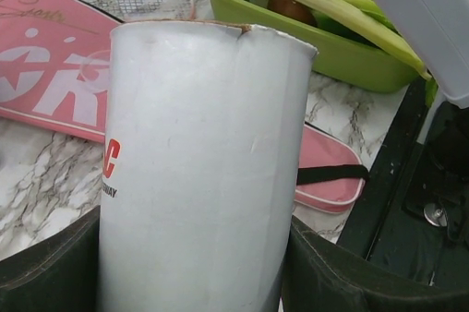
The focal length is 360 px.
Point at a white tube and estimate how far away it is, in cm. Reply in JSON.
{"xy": [210, 96], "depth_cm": 8.4}
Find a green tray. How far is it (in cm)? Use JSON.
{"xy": [357, 64], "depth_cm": 47.0}
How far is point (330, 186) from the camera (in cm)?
38.7
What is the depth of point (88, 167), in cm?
42.4
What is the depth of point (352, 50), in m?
0.454
